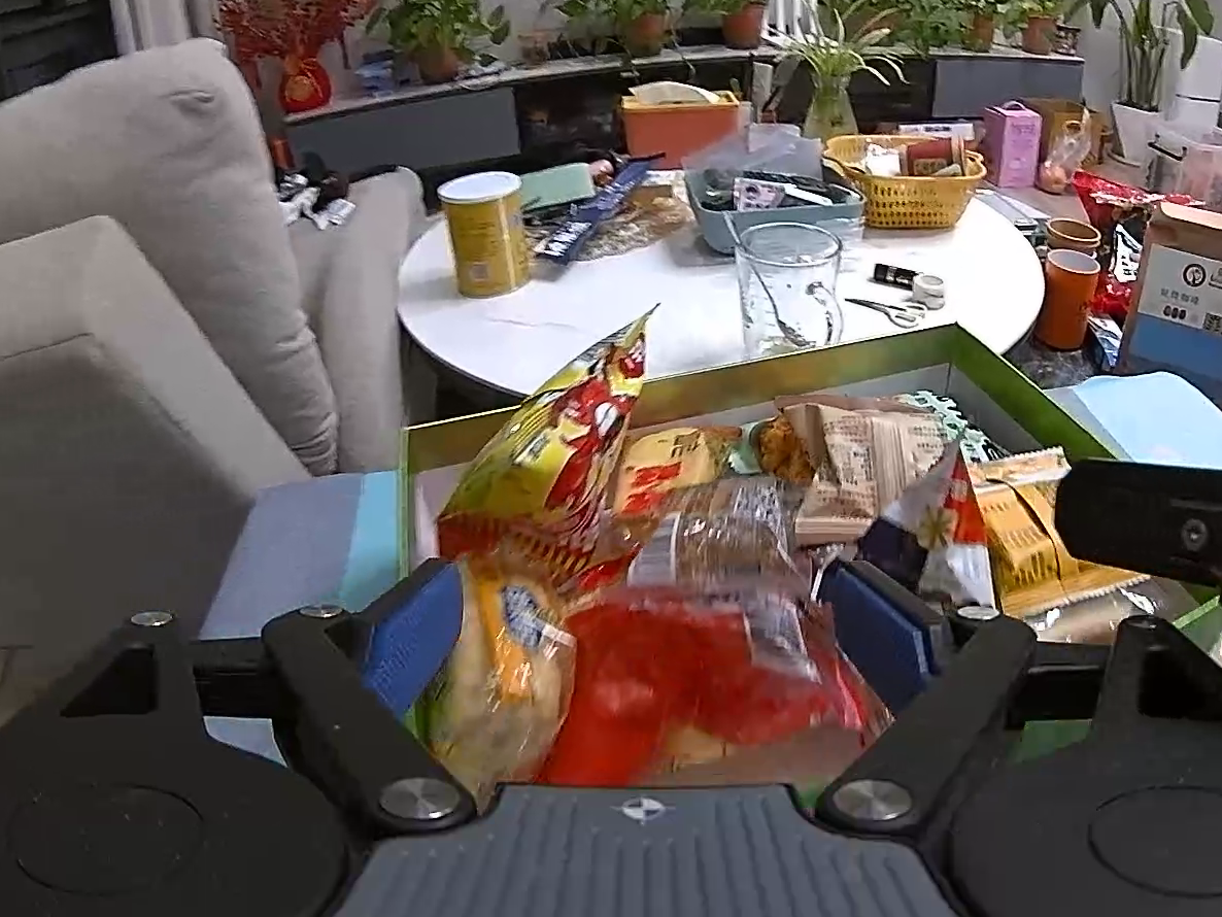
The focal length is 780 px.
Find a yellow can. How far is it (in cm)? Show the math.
Location: (486, 234)
Edges: (476, 173), (501, 294)
Size in pixels = √((501 - 476)² + (294 - 173)²) = 124 px
Real size ≈ 13.2 cm
Distance = focal length · real size / size in pixels = 780 · 13.2 / 124 = 83.0 cm
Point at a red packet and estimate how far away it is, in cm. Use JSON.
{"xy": [696, 673], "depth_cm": 21.0}
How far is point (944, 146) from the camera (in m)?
0.839
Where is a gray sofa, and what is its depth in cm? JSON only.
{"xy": [57, 279], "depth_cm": 27.4}
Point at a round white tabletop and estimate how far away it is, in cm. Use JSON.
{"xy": [678, 287], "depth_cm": 78.8}
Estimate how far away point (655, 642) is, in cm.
21.2
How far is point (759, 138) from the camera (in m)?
0.930
